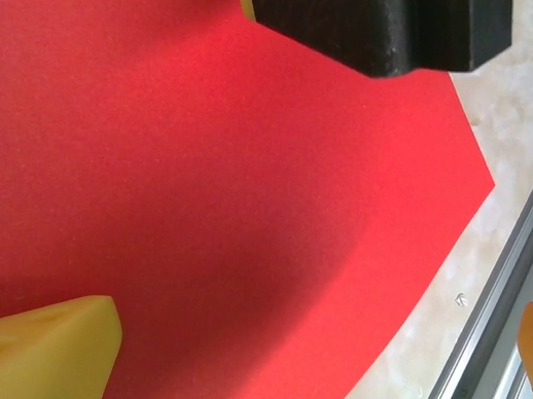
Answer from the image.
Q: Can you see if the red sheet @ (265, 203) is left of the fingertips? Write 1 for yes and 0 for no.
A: 1
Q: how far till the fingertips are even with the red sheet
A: 38 millimetres
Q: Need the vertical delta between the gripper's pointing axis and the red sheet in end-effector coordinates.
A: up by 9 millimetres
